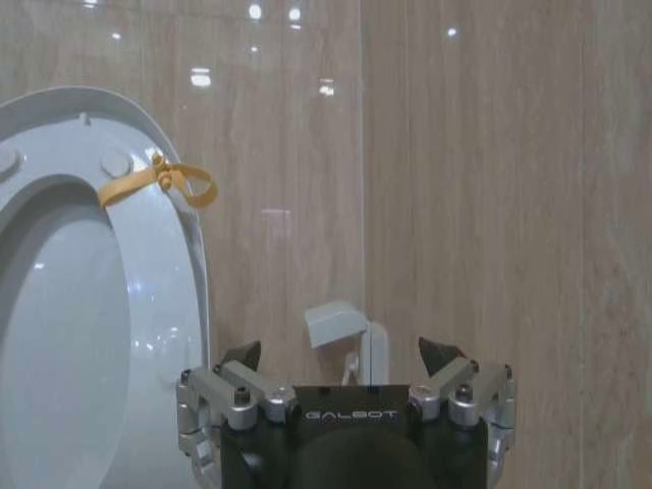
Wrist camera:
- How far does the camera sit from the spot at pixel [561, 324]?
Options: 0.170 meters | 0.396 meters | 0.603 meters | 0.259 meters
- 0.259 meters
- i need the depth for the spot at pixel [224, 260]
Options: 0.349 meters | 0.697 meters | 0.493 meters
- 0.697 meters
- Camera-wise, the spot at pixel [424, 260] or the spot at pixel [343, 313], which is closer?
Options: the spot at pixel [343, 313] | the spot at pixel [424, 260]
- the spot at pixel [424, 260]
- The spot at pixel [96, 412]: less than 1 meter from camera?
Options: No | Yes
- Yes
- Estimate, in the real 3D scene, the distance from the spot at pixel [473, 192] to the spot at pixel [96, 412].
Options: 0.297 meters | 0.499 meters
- 0.499 meters
